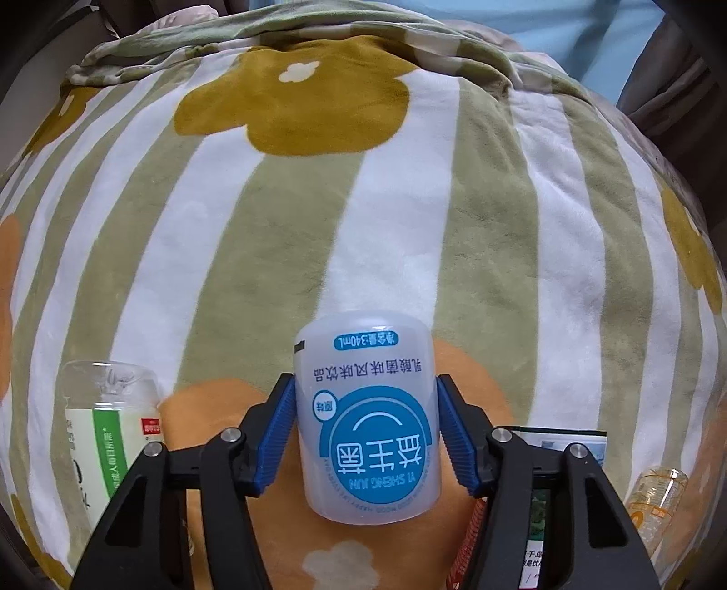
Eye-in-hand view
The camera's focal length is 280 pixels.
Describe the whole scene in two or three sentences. A black gripper with blue pads holds a whitish bottle with a round blue label over a soft, green-and-white striped cloth decorated with large flowers. A container with a green and white label lies to the left, while a partly hidden package and a small clear container with an orange label are to the right. Light blue and dark fabric can be seen beyond the cloth at the top.
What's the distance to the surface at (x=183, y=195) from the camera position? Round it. ~0.16 metres.
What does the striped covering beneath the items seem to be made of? It seems to be made of a soft, plush fabric.
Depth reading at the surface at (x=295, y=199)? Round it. ~0.16 metres.
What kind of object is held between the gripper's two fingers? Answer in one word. Bottle
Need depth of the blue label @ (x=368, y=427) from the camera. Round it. ~0.09 metres.
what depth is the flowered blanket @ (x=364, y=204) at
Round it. ~0.16 metres.
